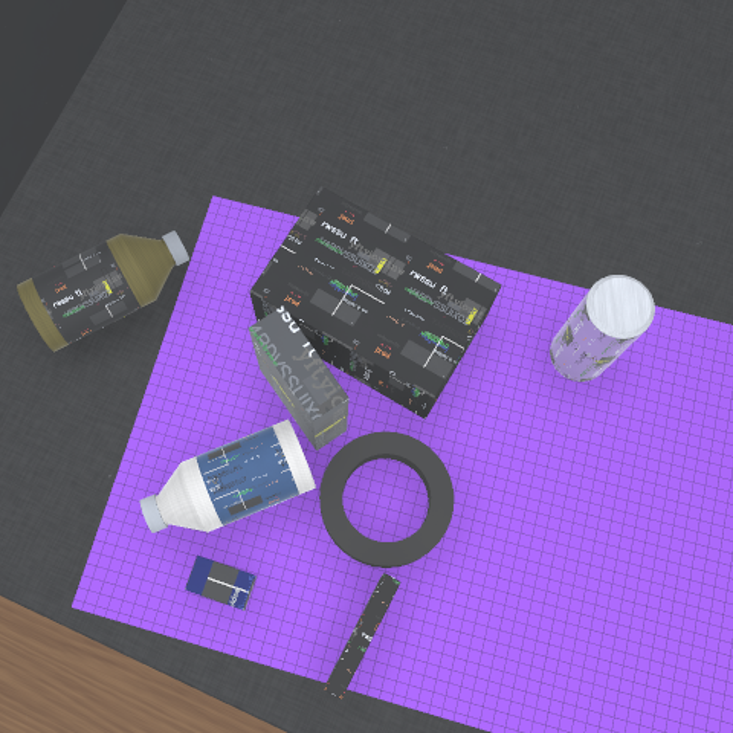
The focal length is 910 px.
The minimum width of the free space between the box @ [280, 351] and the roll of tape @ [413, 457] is 1.4 centimeters.
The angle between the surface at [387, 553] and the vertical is 90°.
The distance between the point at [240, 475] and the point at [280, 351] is 11.1 centimeters.
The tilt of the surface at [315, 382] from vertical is 90°.
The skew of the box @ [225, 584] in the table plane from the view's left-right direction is 18°.
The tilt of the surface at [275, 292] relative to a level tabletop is 0°.
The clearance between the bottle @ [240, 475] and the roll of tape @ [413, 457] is 0.4 centimeters.
